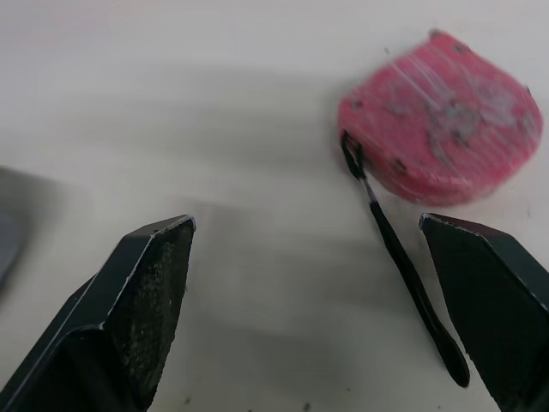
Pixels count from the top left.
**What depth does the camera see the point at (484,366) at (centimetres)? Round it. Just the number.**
7

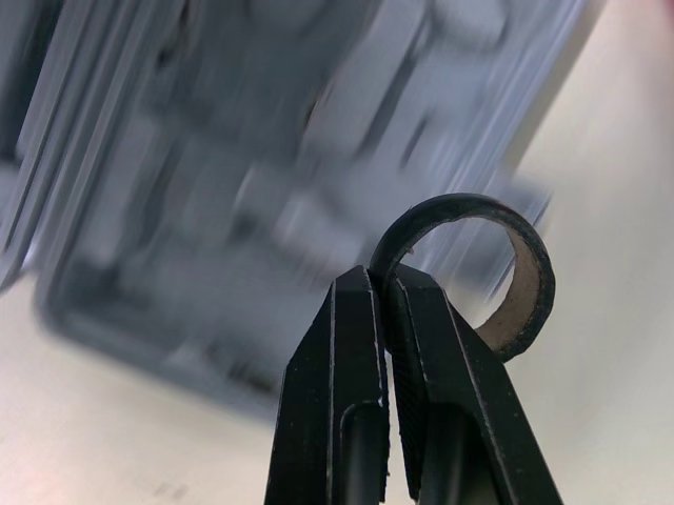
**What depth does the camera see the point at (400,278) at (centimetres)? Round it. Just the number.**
8

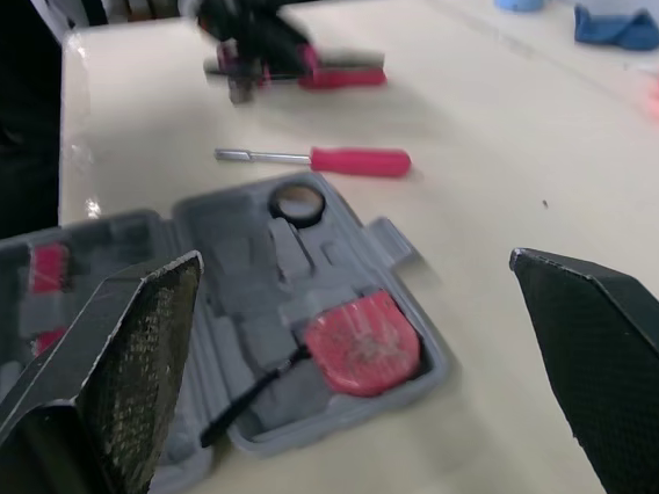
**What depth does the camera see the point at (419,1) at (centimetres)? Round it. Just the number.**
77

